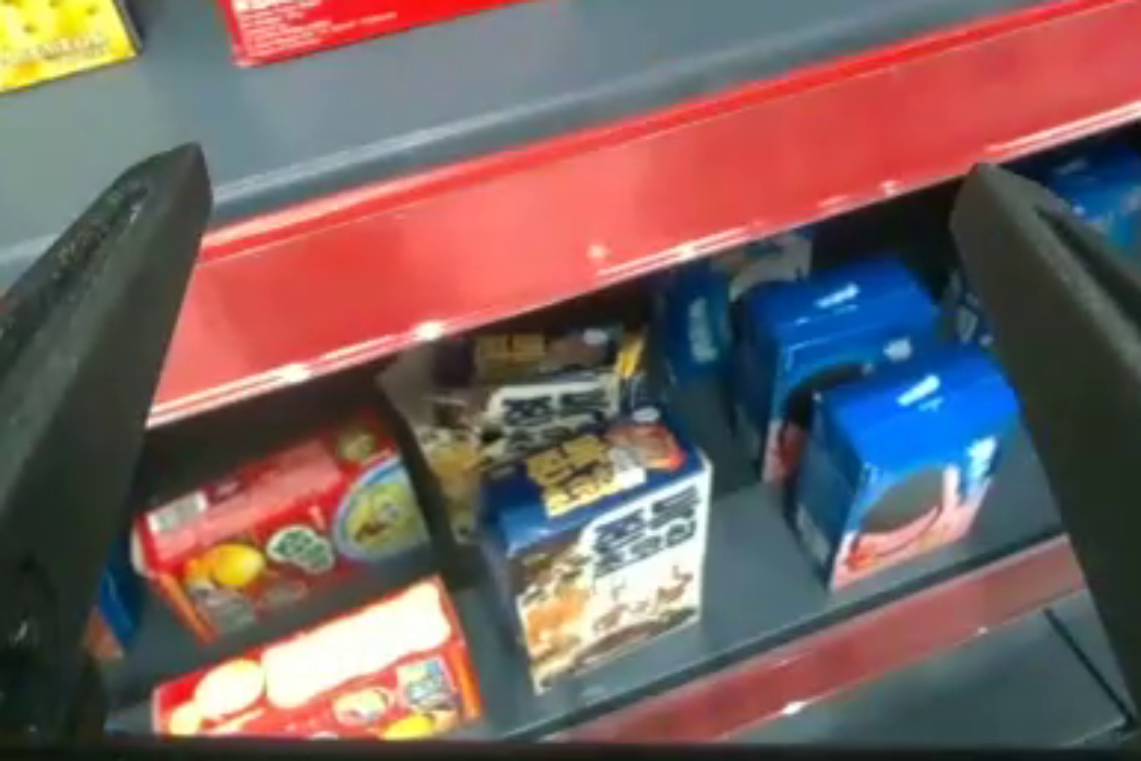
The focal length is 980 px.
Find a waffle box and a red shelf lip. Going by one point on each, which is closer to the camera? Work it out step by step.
Waffle box: pixel (594, 531), depth ≈ 47.0 cm
Red shelf lip: pixel (440, 250), depth ≈ 24.4 cm
Depths: 24.4 < 47.0
Closer to the camera: red shelf lip
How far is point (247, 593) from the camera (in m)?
0.59
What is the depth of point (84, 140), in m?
0.26
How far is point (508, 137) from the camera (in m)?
0.25
